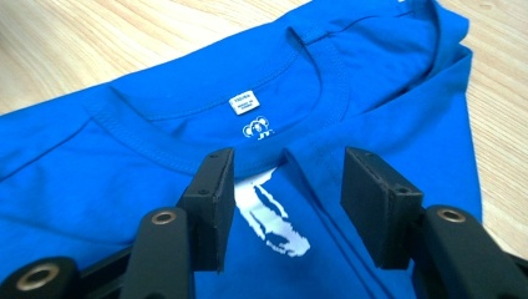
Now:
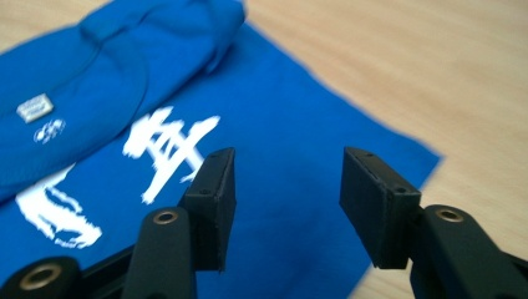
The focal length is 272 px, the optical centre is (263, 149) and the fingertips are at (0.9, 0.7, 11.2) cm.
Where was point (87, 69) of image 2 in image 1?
[288, 69]
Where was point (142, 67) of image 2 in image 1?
[346, 76]
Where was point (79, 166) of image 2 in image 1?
[281, 169]
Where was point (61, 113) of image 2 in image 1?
[265, 111]
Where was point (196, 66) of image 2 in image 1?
[404, 83]
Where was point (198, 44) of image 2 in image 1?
[410, 59]
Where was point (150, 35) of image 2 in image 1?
[357, 43]
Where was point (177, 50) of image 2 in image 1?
[385, 62]
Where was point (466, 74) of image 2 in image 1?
out of view
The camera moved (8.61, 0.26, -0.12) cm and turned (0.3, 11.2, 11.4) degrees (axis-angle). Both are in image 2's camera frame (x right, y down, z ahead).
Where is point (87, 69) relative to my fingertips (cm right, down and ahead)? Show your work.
Match in image 1: (288, 69)
Lens distortion: small
Corrected for the turn = (288, 69) rotated by (-0.3, -11.2, -11.4) degrees = (219, 72)
Parallax in x = 219 - 87 = 132 px
Pixels from centre = 219 - 263 = -44 px
Depth = (focal length * move right - pixels from centre * move ahead) / parallax = (272 * 8.61 - (-44) * (-0.12)) / 132 = (2341.92 - 5.28) / 132 = 2336.64 / 132 = 17.7 cm
Right of the camera ~ -11.6 cm
Down from the camera ~ -5.3 cm
Offset = (right, down, depth) - fingertips = (-11.6, -5.3, 17.7) - (0.9, 0.7, 11.2) = (-12.5, -6.0, 6.5) cm
Would the fingertips close on that exact spot? no
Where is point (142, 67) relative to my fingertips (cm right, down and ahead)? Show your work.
Match in image 1: (346, 76)
Lens distortion: small
Corrected for the turn = (346, 76) rotated by (-0.3, -11.2, -11.4) degrees = (276, 71)
Parallax in x = 276 - 142 = 134 px
Pixels from centre = 276 - 263 = 13 px
Depth = (focal length * move right - pixels from centre * move ahead) / parallax = (272 * 8.61 - 13 * (-0.12)) / 134 = (2341.92 - (-1.56)) / 134 = 2343.48 / 134 = 17.5 cm
Right of the camera = (x - centre x) * depth / focal length = (142 - 263) * 17.5 / 272 = -7.8 cm
Down from the camera = (y - centre y) * depth / focal length = (67 - 149) * 17.5 / 272 = -5.3 cm
Offset = (right, down, depth) - fingertips = (-7.8, -5.3, 17.5) - (0.9, 0.7, 11.2) = (-8.7, -6.0, 6.3) cm
Would the fingertips close on that exact spot? no
